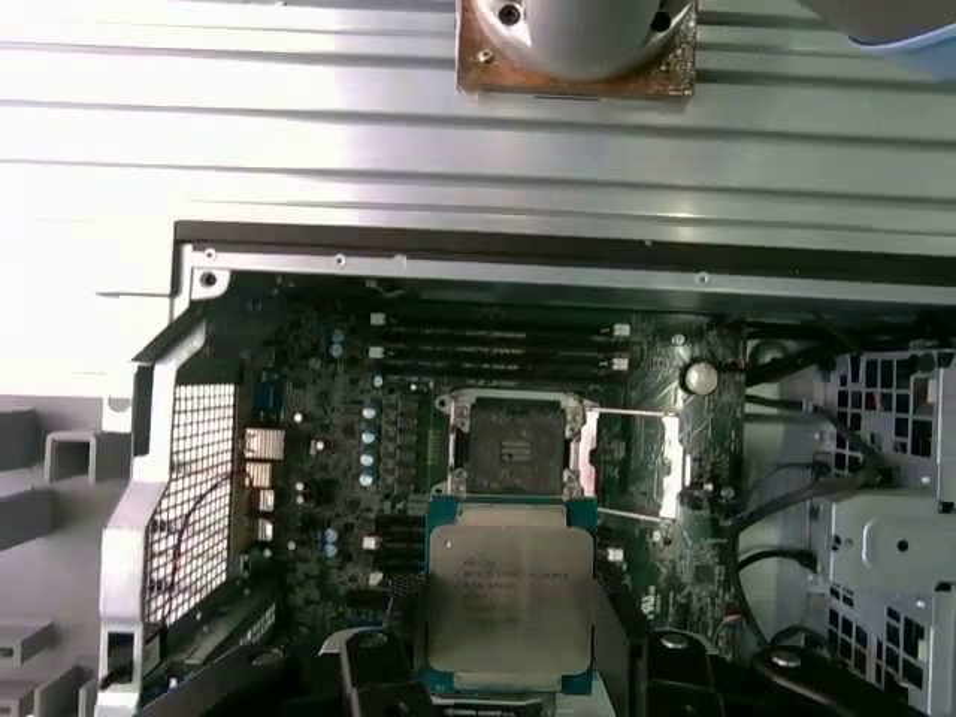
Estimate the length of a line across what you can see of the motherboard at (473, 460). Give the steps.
Actual size ≈ 30.2 cm
Endpoints: (245, 460), (740, 460)
Size in pixels = 740 − 245 = 495 px
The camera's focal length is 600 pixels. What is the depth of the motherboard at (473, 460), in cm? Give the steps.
Distance = focal length × actual size / size in pixels = 600 × 30.2 / 495 = 36.6 cm
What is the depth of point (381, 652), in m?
0.104
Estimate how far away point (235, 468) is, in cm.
33.7
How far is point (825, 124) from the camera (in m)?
0.399
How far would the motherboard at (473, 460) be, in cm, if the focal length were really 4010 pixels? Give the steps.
Distance = focal length × actual size / size in pixels = 4010 × 30.2 / 495 = 244.7 cm
